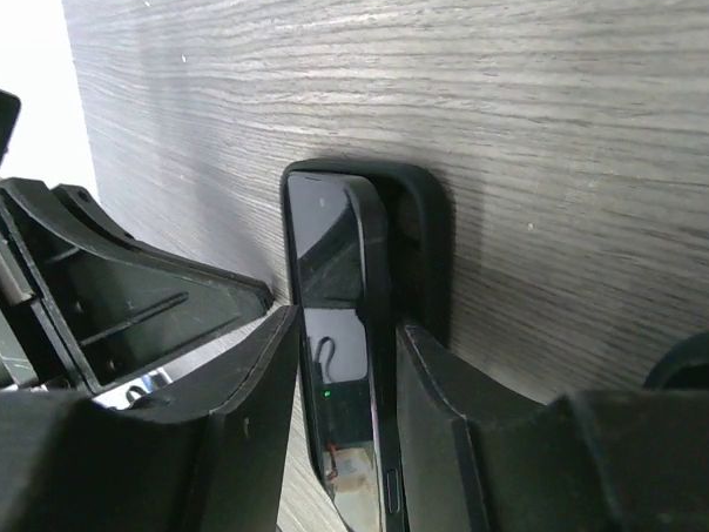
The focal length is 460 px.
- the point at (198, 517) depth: 2.5 inches
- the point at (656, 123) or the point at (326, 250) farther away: the point at (326, 250)
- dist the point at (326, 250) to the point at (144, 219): 11.3 inches
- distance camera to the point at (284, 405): 4.8 inches
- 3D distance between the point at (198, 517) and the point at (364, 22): 5.4 inches
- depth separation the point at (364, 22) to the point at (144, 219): 9.4 inches
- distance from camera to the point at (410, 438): 4.1 inches
